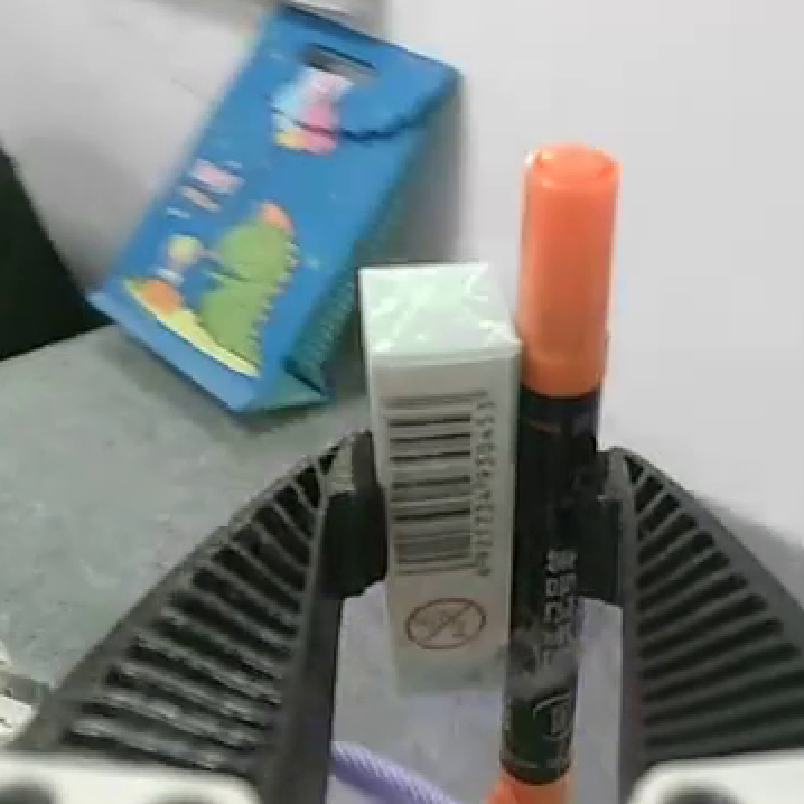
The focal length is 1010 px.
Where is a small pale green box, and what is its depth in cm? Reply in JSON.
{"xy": [437, 444], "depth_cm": 11.6}
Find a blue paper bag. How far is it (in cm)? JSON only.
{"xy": [281, 242], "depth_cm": 69.4}
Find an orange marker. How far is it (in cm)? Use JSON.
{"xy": [558, 346], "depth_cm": 11.2}
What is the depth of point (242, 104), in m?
0.759
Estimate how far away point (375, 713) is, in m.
0.457
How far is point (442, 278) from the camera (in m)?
0.124
